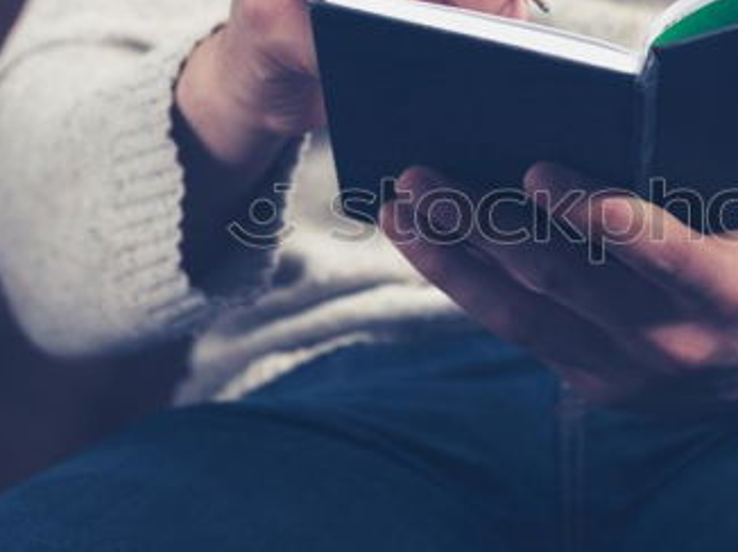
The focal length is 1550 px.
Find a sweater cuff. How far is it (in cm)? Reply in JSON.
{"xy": [164, 207], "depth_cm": 55.0}
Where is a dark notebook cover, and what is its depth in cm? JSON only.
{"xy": [655, 116], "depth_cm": 44.2}
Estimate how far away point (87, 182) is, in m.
0.56
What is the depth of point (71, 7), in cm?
62.9
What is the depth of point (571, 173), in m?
0.46
